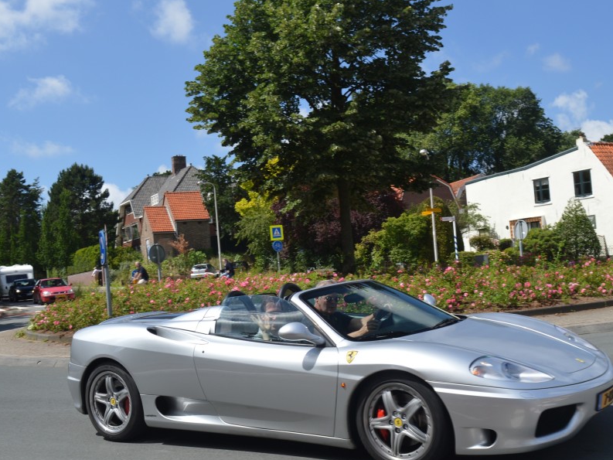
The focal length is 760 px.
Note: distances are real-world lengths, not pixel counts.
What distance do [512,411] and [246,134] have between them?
665 inches

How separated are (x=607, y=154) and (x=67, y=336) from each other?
3565 centimetres

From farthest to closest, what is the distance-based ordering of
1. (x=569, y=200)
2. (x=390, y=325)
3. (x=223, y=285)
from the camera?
1. (x=569, y=200)
2. (x=223, y=285)
3. (x=390, y=325)

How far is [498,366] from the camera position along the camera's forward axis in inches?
188

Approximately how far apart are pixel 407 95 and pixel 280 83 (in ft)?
10.6

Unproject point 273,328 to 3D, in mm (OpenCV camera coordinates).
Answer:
(-254, 761, 5799)

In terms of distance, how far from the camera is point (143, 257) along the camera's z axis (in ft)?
237

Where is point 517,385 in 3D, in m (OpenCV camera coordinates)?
(1.33, 0.98, 4.66)

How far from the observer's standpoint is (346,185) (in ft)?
66.9

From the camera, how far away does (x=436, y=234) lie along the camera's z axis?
37599 mm

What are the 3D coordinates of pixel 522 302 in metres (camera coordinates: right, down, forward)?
(4.13, 1.39, 14.25)

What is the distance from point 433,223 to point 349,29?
634 inches

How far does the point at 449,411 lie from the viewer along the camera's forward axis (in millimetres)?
4731

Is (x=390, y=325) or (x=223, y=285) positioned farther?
(x=223, y=285)

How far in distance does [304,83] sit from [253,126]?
5.51ft

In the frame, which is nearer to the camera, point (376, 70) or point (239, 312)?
point (239, 312)

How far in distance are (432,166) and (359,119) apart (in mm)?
3468

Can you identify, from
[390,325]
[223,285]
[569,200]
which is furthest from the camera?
[569,200]

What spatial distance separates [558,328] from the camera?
6099 mm

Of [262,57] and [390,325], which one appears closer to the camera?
[390,325]

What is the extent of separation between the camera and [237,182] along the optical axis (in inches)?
854

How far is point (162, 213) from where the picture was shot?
78181 millimetres

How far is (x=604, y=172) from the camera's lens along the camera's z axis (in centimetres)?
4174
